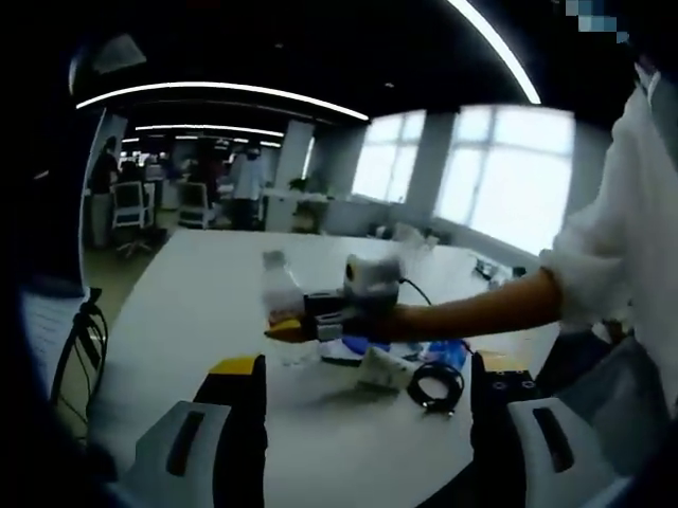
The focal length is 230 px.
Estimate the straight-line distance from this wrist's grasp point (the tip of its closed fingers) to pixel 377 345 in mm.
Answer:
344

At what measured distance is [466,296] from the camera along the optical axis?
2.787ft

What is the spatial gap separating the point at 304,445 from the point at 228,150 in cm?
358.5

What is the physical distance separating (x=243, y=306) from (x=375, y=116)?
503.3cm

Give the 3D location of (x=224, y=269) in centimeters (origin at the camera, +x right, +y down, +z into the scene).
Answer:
(-43.3, 2.5, 61.0)

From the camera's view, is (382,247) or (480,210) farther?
(480,210)

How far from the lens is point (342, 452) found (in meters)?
0.215

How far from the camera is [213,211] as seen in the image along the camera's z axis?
2.278 m

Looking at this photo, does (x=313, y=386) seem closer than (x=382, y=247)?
Yes

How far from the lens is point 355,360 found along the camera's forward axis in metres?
0.400

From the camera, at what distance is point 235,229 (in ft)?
8.585

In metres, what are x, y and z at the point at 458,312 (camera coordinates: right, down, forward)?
(0.136, 0.073, 0.293)

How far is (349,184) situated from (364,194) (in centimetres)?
69.6

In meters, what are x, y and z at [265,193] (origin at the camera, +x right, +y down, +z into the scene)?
(-1.397, -0.987, 2.935)

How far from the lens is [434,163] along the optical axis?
3.050 m

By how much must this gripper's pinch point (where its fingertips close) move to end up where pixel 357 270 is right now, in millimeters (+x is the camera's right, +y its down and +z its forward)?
(-3, -39, 170)

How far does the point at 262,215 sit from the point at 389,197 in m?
2.190

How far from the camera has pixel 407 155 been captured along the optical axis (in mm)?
3517

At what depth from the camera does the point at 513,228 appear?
6.991 feet

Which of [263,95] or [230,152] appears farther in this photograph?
[263,95]

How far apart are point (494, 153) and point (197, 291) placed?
10.222ft

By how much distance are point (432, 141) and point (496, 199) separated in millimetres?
1460

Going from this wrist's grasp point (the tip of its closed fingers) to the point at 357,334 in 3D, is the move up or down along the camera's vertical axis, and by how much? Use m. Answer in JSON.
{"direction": "down", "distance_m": 0.049}

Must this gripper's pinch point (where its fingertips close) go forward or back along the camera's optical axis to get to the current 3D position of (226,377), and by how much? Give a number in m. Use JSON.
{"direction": "back", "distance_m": 0.050}

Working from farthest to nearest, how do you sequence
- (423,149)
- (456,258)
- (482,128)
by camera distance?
(423,149) > (482,128) > (456,258)

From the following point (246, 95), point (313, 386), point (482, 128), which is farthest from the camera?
point (246, 95)

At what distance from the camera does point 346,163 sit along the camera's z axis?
16.490 feet
